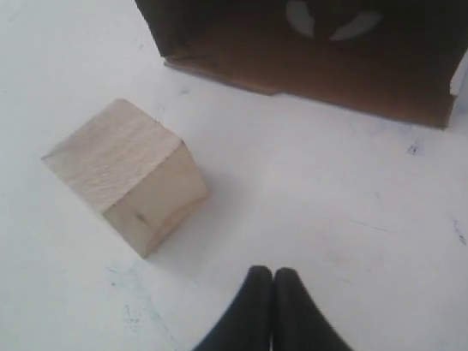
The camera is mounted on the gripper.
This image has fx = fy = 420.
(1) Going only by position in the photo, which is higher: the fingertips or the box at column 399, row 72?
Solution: the box at column 399, row 72
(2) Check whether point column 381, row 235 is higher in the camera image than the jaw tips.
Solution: yes
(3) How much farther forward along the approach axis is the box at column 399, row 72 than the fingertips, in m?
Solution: 0.243
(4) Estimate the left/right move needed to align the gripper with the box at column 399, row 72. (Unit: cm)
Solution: right by 10.3
